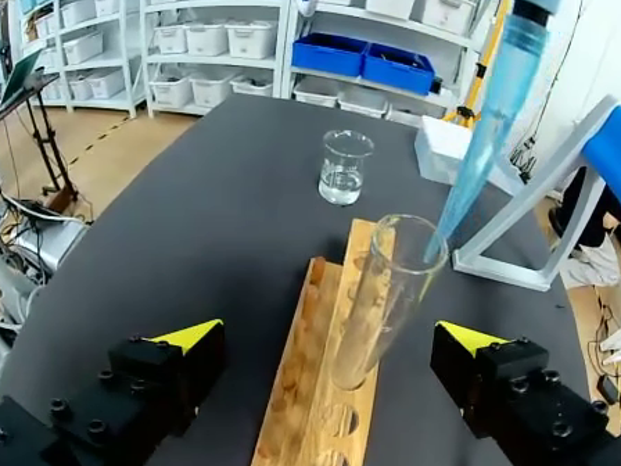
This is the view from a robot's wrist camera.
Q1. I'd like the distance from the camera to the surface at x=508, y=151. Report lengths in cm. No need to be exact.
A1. 205

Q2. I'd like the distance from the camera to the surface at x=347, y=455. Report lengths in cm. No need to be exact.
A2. 13

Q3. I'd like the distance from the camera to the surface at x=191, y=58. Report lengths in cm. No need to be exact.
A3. 168

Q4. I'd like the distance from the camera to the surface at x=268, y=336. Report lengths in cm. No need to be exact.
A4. 26

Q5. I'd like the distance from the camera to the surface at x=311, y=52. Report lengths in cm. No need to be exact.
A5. 143

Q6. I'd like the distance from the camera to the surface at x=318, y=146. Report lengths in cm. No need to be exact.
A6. 50

